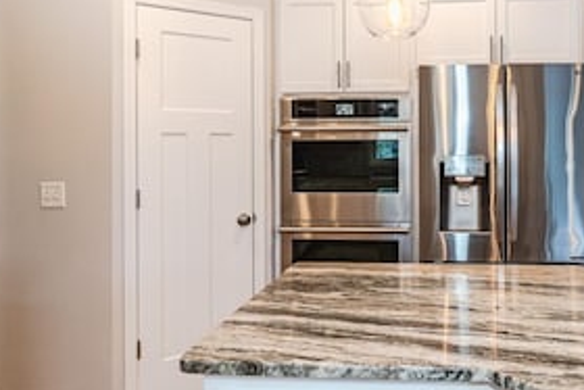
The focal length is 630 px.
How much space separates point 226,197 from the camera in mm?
3410

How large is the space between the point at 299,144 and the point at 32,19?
1.45m

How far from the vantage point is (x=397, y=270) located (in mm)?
2143

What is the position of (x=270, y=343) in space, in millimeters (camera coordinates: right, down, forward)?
(-38, 310, 1383)

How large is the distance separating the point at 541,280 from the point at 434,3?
2.04 meters

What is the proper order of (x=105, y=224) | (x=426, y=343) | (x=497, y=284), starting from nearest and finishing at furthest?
(x=426, y=343)
(x=497, y=284)
(x=105, y=224)

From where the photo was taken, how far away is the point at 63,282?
3.14 meters

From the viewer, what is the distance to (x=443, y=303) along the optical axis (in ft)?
5.50

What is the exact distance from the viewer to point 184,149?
10.7ft

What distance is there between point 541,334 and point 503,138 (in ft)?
6.74

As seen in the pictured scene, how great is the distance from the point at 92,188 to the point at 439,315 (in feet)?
6.60

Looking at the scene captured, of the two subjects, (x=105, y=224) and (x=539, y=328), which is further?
(x=105, y=224)

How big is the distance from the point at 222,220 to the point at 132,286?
0.56 meters

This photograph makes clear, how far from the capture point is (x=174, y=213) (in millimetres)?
3244

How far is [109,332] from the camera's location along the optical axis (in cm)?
310

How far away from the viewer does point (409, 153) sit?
3.40 metres

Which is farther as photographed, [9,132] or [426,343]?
[9,132]

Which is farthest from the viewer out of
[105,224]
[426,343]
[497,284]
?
[105,224]

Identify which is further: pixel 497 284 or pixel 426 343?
pixel 497 284

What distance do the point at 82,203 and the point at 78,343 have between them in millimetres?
652

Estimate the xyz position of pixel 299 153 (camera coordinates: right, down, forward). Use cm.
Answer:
(6, -24, 354)

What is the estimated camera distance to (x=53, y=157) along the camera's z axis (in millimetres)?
3107

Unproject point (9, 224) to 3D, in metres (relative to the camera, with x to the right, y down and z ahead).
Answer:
(-1.31, 0.12, 3.17)
